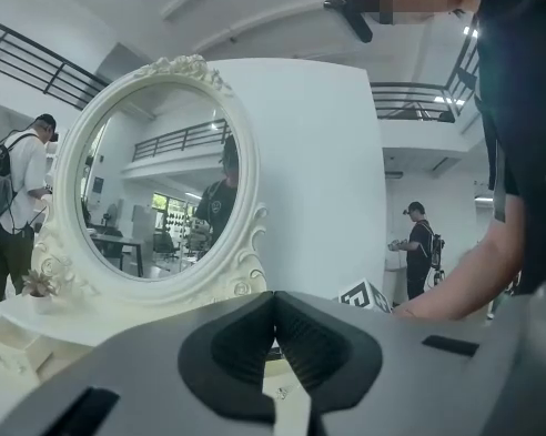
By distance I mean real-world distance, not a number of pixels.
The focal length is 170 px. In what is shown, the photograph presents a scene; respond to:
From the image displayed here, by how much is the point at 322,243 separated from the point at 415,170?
340.3cm

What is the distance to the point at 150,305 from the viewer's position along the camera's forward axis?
0.325 meters

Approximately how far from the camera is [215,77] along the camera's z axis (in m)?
0.406

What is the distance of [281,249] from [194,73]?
2.396ft

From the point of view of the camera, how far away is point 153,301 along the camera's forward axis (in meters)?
0.328

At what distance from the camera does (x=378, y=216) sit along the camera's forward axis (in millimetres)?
624

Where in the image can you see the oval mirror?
(161, 181)

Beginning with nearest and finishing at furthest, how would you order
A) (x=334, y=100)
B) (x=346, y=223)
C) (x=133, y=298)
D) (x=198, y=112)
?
(x=133, y=298) < (x=198, y=112) < (x=346, y=223) < (x=334, y=100)

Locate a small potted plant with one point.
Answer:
(38, 284)

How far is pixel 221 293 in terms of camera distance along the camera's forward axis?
0.405 m

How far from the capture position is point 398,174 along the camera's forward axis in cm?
275.8

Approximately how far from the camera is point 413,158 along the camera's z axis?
2.301m

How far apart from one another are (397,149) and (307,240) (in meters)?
2.657

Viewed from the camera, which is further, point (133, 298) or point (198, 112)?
point (198, 112)

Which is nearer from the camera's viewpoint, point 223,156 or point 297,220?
point 223,156

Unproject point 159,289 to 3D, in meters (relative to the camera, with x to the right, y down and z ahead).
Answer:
(-0.270, 0.172, 0.339)

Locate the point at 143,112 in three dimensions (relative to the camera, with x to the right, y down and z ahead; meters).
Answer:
(-0.386, -0.314, 0.373)

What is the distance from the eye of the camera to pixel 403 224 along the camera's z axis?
2646 mm

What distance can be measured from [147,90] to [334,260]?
90.0cm
